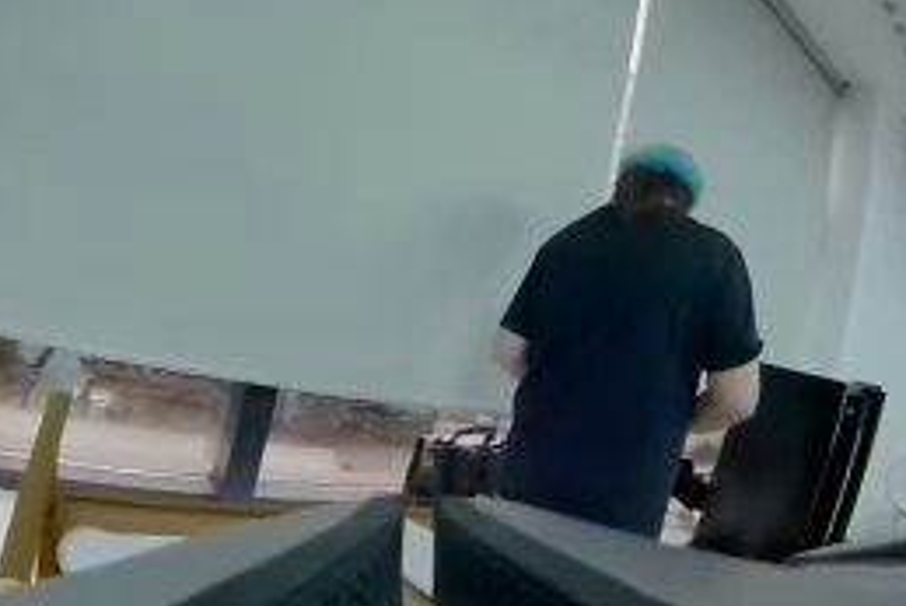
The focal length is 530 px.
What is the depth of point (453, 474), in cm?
121.7
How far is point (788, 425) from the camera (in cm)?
143.7
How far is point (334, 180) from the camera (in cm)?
109.4
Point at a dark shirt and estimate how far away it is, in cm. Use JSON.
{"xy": [627, 306], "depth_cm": 90.0}
